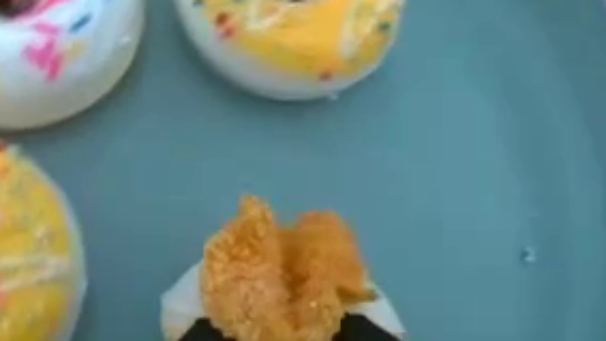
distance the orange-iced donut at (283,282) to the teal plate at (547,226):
7.6 cm
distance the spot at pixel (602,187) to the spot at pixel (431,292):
4.6 cm
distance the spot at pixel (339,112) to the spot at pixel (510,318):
5.6 cm
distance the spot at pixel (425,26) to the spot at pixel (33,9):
9.2 cm
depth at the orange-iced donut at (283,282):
10.4 cm
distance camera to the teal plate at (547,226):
15.6 cm
